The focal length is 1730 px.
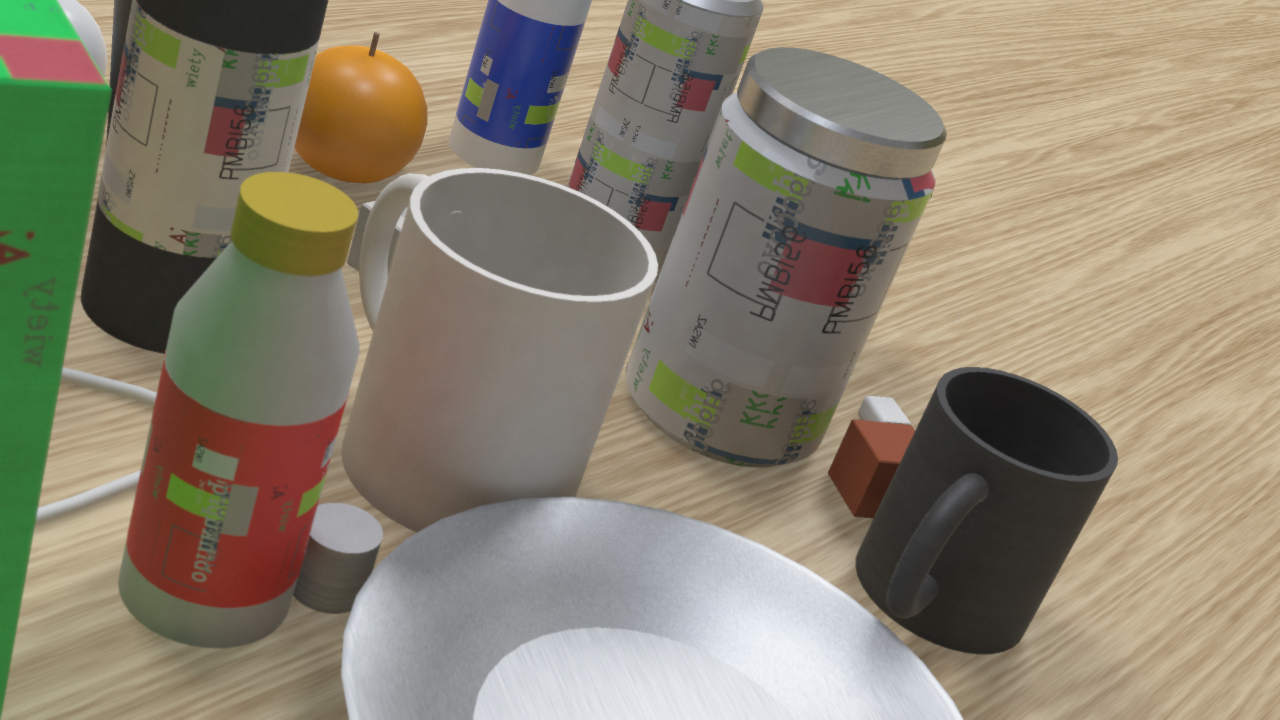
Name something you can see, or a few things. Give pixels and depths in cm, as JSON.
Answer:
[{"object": "jar", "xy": [783, 256], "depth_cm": 59.9}, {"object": "mug", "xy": [988, 509], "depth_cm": 56.5}]

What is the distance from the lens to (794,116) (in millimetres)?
582

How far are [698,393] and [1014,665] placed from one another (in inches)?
5.77

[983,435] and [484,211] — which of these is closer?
[484,211]

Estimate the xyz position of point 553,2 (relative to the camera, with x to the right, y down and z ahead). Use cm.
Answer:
(-3.8, -15.7, 75.8)

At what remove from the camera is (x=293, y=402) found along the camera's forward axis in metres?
0.443

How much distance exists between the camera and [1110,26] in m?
1.396

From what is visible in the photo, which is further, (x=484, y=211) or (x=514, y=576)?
(x=484, y=211)

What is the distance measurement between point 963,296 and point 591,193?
22.3 centimetres

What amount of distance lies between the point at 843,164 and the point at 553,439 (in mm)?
138

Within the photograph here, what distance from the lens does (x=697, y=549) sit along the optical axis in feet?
1.841

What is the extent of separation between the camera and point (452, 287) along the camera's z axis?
0.514 meters

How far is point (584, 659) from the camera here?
1.707ft

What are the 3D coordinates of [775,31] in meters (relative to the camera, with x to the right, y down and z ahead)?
(0.087, -0.211, 1.110)

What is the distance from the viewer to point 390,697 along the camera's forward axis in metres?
0.462

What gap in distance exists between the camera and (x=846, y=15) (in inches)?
46.85

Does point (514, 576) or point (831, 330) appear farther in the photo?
point (831, 330)

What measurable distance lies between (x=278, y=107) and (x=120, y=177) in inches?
2.31
